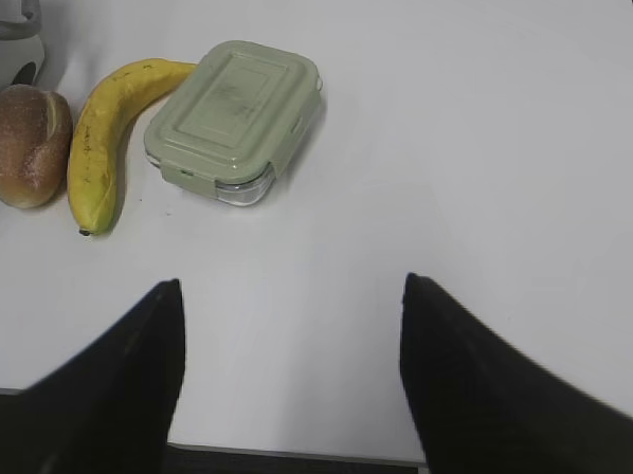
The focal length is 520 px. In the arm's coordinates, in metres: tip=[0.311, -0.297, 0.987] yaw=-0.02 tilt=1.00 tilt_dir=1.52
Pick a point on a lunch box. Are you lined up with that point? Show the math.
Lunch box: at (236, 116)
Where the gripper would land if lowered vertically: (270, 459)
Gap right in the picture ≈ -0.029 m
Gap up in the picture ≈ 0.230 m
Picture right, in the arm's axes = (cos(yaw), sin(yaw)) = (cos(-0.02), sin(-0.02)) = (1.000, -0.020)
Picture up, in the arm's axes = (-sin(yaw), cos(yaw)) = (0.020, 1.000)
Move = gap right × picture right + gap up × picture up = -0.029 × (1.000, -0.020) + 0.230 × (0.020, 1.000) = (-0.024, 0.231) m
New position = tip + move = (0.311, -0.297) + (-0.024, 0.231) = (0.287, -0.066) m
Length of the move = √((-0.024)² + 0.231²) = 0.232 m
Lined up (within 0.02 m)? 0.232 ≥ 0.02, so no
